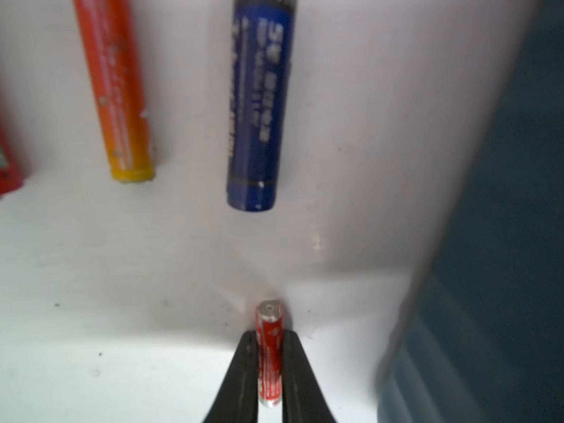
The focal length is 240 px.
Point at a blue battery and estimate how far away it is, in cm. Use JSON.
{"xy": [263, 25], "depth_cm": 4.5}
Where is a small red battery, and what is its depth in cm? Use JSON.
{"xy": [270, 310], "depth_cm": 8.5}
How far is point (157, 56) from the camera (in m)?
0.06
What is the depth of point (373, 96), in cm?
6.3
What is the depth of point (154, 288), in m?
0.08
